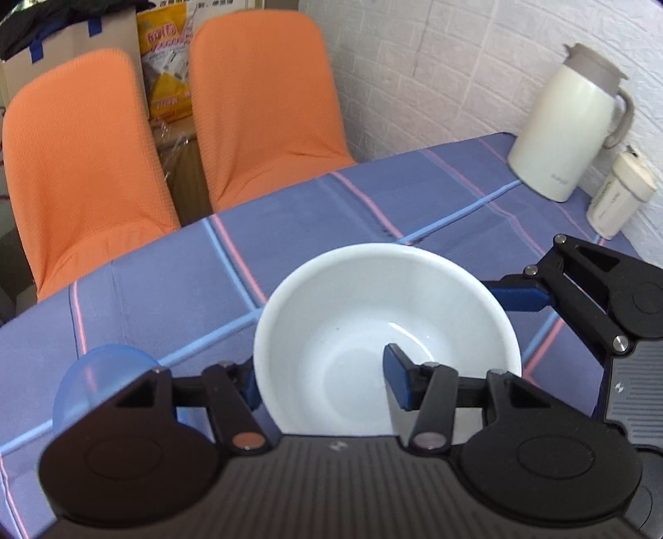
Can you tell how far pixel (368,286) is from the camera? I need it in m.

0.150

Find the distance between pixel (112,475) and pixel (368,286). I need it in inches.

5.2

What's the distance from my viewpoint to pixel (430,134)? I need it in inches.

27.3

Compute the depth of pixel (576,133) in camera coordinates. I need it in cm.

31.5

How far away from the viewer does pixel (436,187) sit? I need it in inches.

14.1

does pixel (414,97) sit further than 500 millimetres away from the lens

Yes

